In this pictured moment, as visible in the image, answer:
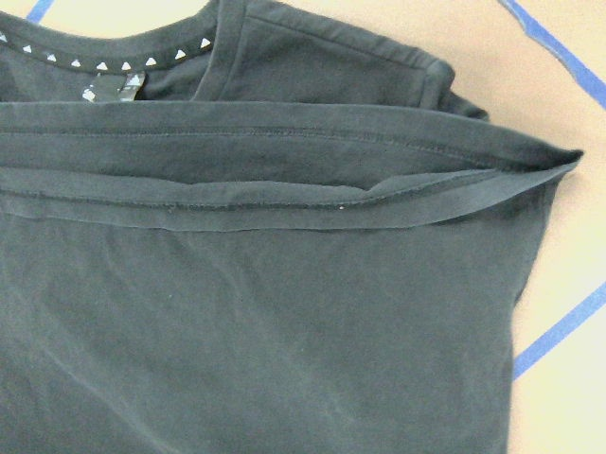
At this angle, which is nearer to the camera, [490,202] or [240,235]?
[490,202]

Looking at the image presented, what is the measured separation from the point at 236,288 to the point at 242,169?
0.075 meters

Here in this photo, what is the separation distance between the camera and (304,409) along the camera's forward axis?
27.0cm

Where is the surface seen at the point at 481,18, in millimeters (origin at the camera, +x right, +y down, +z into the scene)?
(105, -123, 259)

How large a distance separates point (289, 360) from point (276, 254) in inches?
2.59

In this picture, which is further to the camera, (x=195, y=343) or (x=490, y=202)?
(x=195, y=343)

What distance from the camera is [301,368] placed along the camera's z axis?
0.880 feet

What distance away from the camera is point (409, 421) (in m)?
0.262

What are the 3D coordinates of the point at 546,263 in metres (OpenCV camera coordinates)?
(0.145, 0.023, 0.262)

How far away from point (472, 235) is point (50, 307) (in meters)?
0.273

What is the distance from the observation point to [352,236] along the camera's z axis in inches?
10.63

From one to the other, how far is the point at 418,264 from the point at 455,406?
0.088 m

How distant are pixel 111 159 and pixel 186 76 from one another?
7.2 centimetres

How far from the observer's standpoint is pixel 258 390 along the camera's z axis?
0.896ft

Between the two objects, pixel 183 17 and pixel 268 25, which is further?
pixel 183 17

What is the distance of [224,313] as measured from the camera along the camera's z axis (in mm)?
276

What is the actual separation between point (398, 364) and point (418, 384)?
1.7cm

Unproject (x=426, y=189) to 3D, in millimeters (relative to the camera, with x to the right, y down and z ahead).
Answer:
(72, -21, 257)

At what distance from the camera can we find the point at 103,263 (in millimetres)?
287

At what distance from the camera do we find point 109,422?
11.29 inches

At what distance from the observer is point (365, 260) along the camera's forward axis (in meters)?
0.267
